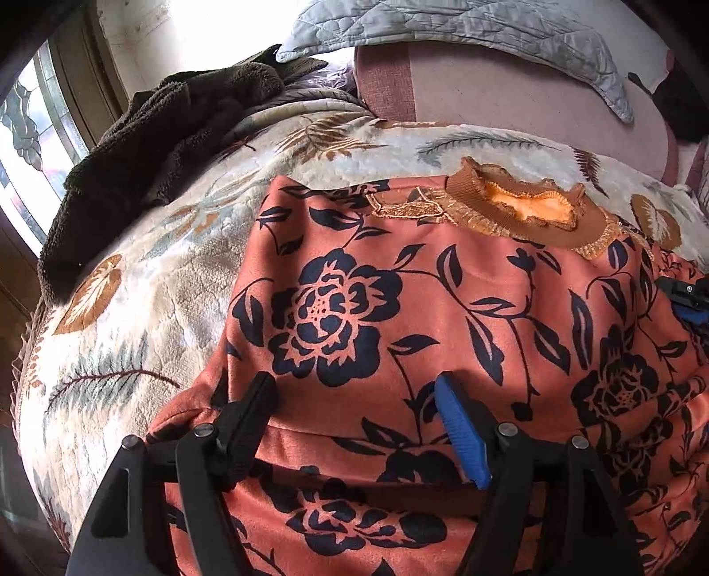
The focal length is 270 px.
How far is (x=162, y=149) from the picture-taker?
282mm

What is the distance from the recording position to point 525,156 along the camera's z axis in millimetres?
256

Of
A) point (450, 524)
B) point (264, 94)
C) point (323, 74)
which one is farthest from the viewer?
point (323, 74)

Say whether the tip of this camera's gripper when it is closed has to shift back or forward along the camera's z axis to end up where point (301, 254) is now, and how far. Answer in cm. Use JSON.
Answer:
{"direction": "forward", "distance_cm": 3.9}

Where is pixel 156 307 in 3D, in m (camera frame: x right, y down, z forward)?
(-0.146, 0.002, 0.163)

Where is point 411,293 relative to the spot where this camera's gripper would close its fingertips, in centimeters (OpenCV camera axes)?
(3.0, -4.1, 0.7)

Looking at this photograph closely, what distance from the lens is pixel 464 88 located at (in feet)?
1.047

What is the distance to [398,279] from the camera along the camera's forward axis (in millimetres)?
143

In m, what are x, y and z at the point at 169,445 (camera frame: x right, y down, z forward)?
(-0.061, 0.047, 0.066)

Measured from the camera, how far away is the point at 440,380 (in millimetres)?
107

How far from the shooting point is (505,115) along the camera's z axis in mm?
329

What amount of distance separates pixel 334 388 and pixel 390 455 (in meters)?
0.039

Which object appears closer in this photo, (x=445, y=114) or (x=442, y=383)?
(x=442, y=383)

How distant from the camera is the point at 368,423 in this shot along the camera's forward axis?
4.27 inches

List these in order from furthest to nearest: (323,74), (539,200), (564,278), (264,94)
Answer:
(323,74) > (264,94) > (539,200) > (564,278)

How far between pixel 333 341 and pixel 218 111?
0.462m

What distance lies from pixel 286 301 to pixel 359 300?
0.136 ft

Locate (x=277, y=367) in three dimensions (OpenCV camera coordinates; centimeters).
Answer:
(-3.8, 3.1, 12.8)

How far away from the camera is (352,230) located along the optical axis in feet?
0.570

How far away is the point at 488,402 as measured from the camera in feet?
0.332

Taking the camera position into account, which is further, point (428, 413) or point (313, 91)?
point (313, 91)

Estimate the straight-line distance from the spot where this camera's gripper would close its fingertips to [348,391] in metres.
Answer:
0.014

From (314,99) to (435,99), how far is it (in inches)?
8.37

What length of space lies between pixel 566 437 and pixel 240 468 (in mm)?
132

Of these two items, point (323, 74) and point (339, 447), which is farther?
point (323, 74)

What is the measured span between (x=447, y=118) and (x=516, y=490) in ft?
1.651

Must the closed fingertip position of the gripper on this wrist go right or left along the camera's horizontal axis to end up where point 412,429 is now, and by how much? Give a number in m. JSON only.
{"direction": "right", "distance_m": 0.025}
